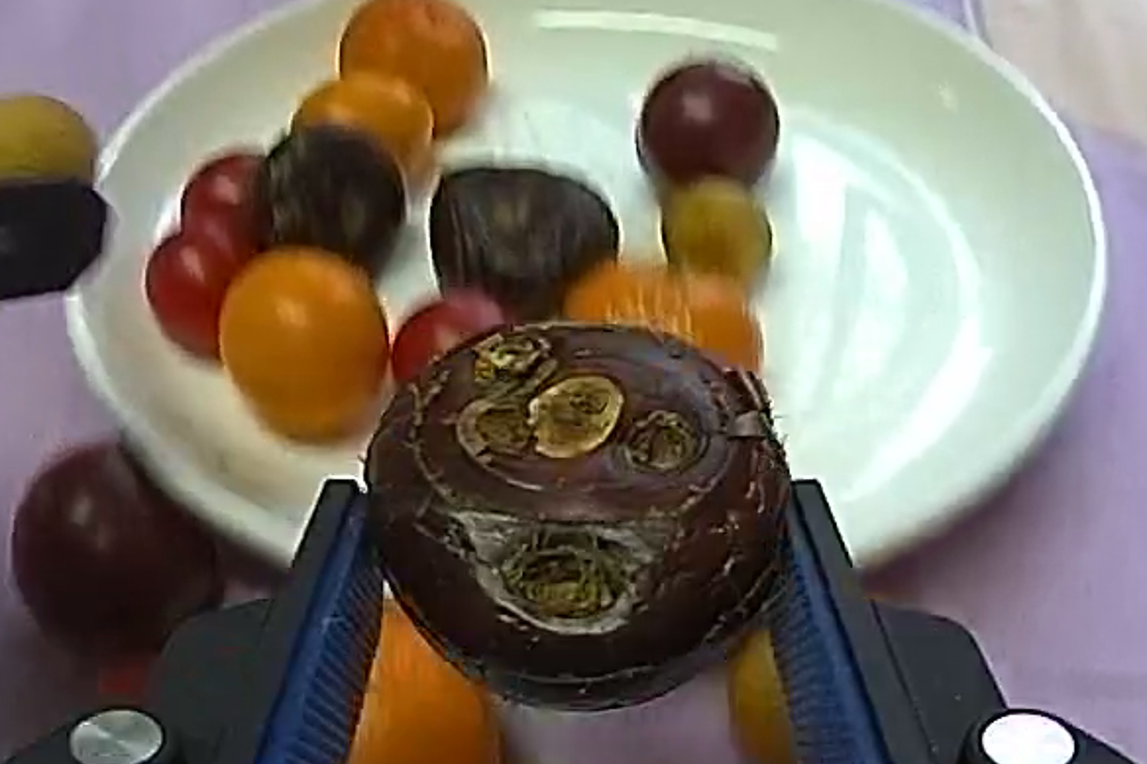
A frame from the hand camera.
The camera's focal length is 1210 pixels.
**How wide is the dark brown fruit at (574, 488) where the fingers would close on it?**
1.5 in

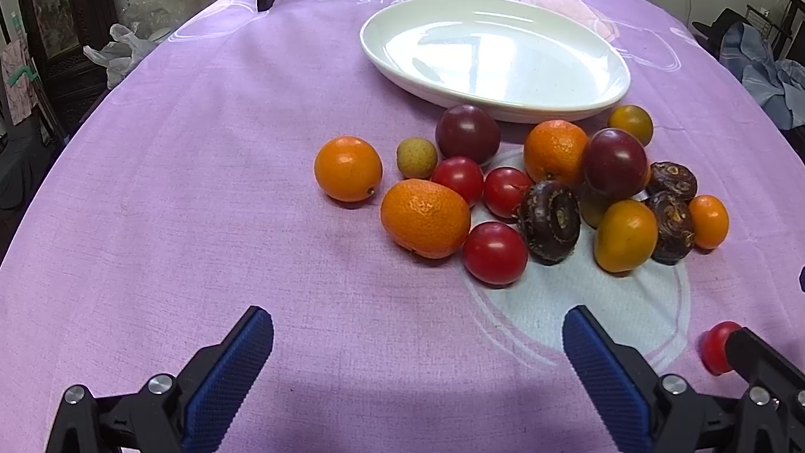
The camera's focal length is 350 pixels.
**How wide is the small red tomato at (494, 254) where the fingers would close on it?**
1.3 in

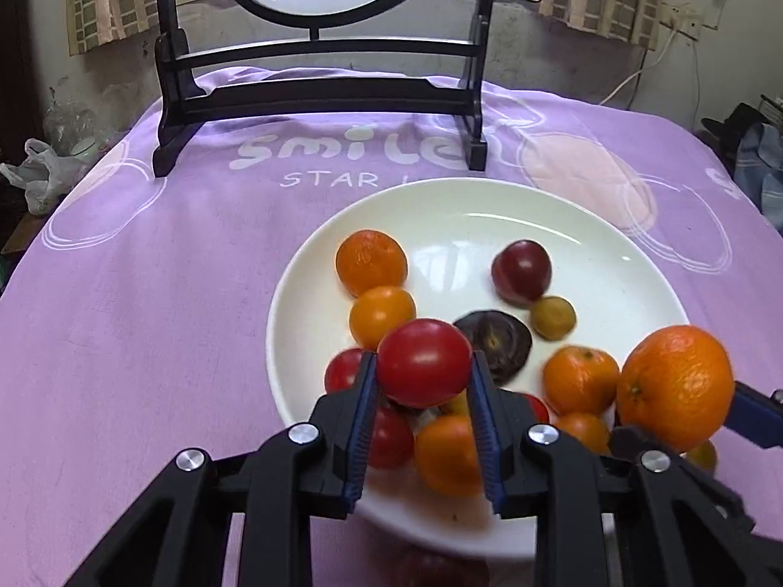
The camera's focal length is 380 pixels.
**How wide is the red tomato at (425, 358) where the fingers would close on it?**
1.1 in

